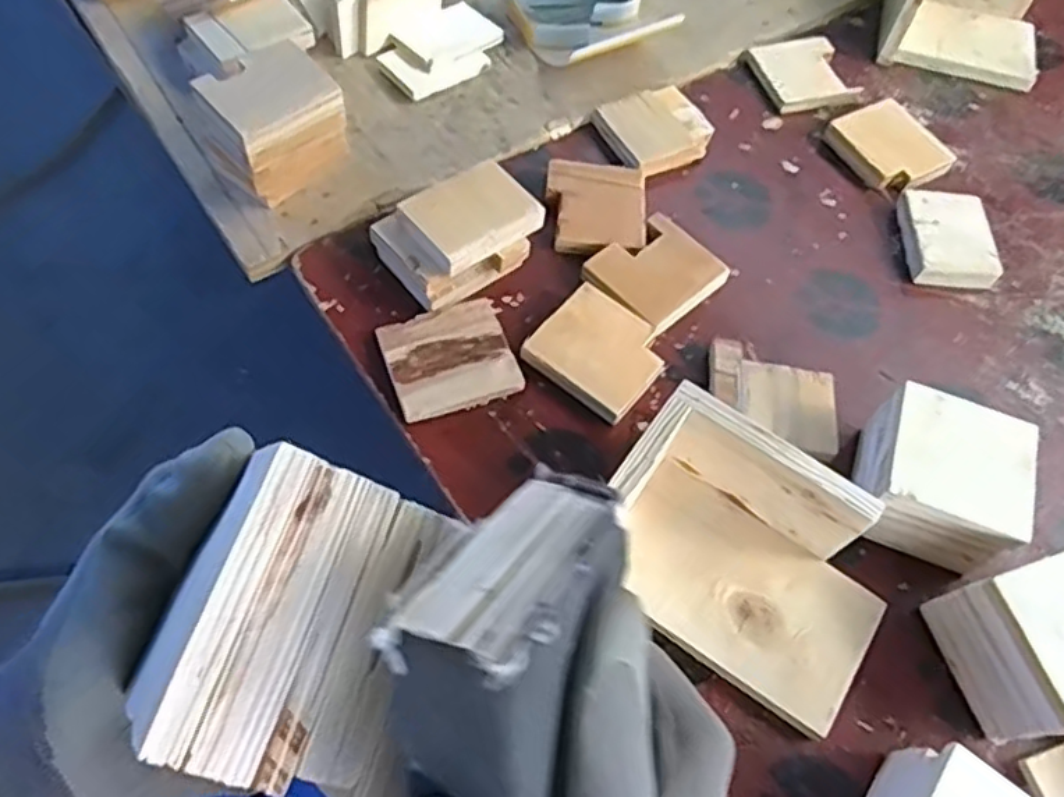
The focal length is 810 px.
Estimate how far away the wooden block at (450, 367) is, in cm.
60.5
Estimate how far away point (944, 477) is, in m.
0.513
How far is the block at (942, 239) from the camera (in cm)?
70.0
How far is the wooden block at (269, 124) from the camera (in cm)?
66.5
